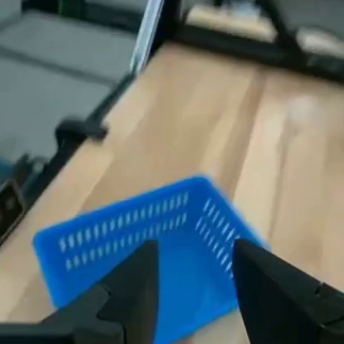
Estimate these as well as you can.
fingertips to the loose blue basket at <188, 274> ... 7.8 inches
